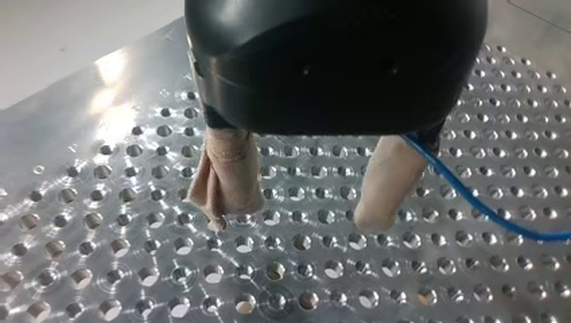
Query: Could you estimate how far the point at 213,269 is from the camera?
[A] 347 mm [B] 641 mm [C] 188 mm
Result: [C] 188 mm
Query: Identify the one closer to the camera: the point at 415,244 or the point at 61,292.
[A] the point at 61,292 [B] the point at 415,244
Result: [A] the point at 61,292
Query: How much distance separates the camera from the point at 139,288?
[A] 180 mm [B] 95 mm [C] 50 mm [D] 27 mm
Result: [A] 180 mm
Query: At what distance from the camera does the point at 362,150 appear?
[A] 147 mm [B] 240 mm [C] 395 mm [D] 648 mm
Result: [B] 240 mm
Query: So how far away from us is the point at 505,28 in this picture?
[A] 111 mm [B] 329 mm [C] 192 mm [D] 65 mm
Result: [B] 329 mm
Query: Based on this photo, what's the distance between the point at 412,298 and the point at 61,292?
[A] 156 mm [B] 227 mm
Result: [A] 156 mm
